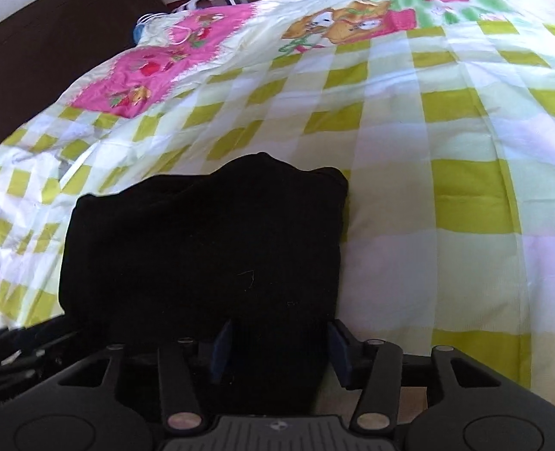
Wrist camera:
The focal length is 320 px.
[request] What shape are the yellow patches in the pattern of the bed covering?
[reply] The yellow patches are roughly square or rectangular.
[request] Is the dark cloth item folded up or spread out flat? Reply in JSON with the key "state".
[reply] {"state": "folded"}
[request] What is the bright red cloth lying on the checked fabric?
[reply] The cloth is black, not red.
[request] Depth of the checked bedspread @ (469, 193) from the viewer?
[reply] approximately 17.1 cm
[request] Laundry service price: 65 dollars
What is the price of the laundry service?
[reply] The laundry service costs 65 dollars.
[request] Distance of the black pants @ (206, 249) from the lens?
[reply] approximately 15.5 cm
